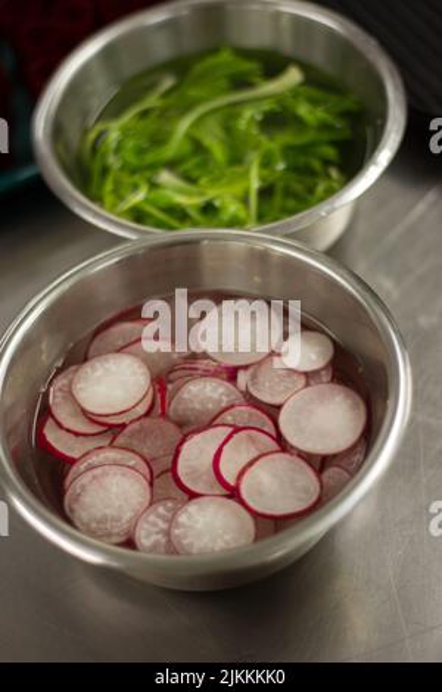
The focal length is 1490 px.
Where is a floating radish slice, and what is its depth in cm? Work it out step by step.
Location: (109, 460)
Edges: (71, 468), (146, 461)
Span in the image = √((146 - 71)² + (468 - 461)²) = 75 px
Physical span ≈ 2.9 cm
Depth = focal length × physical span / span in the image = 1490 × 2.9 / 75 = 57.6 cm
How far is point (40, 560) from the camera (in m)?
0.597
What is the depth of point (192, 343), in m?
0.613
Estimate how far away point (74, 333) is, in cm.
61.7
